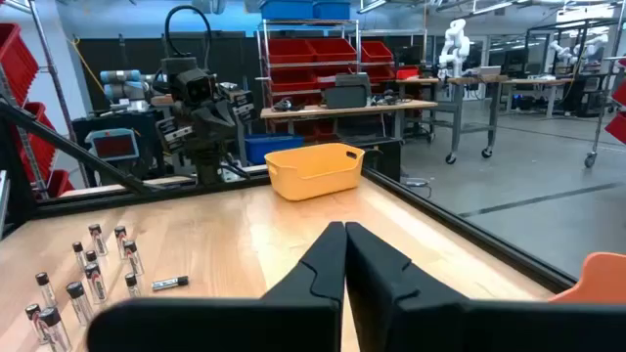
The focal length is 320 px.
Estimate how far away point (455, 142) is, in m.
3.64
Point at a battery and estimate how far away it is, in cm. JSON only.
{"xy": [92, 270], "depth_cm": 36.4}
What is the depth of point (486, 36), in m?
4.97
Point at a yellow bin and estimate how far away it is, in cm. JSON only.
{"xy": [309, 181], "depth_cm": 63.8}
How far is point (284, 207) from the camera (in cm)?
62.5
